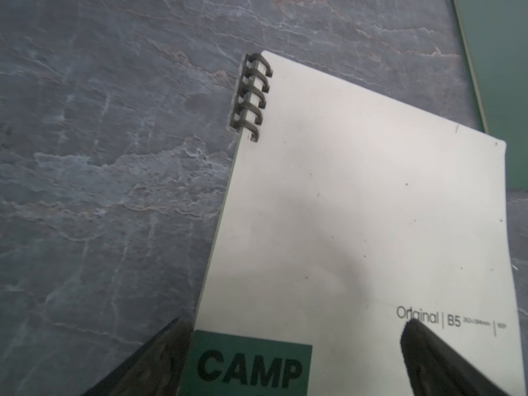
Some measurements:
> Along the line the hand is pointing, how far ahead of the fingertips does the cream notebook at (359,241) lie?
~3.8 cm
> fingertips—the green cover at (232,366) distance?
~3.3 cm
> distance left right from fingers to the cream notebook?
right by 3.5 cm
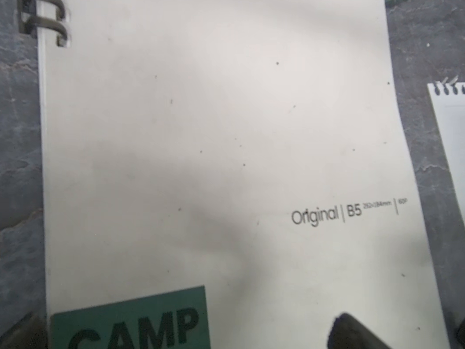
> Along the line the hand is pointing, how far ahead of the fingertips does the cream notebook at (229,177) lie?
~5.1 cm
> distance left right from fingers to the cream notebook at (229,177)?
right by 1.7 cm
